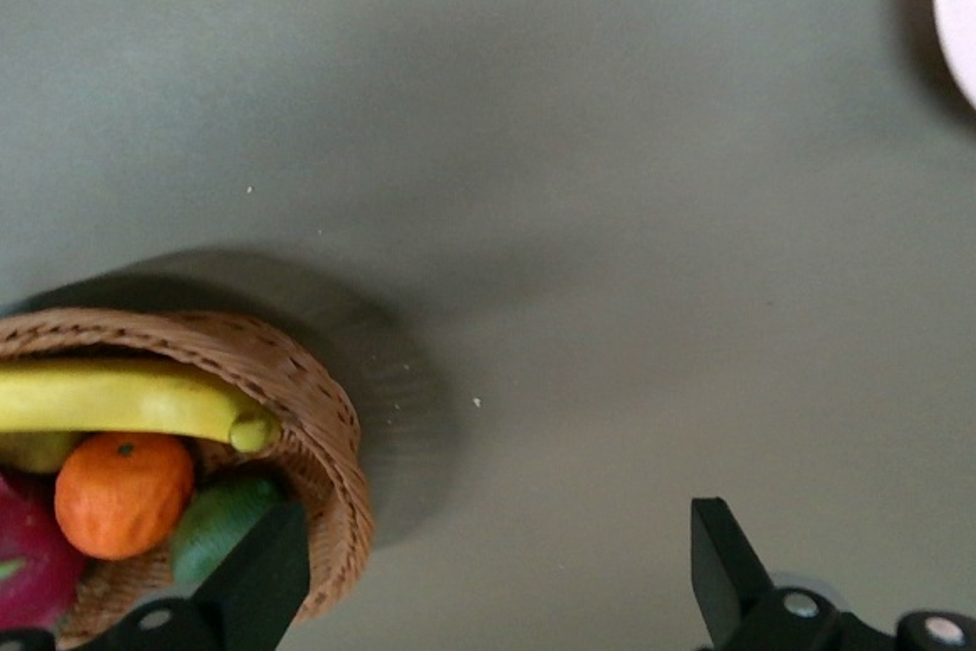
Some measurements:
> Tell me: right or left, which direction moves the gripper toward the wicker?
left
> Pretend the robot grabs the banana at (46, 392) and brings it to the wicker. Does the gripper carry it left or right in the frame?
right
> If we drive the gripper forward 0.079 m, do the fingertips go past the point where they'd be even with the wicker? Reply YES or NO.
NO
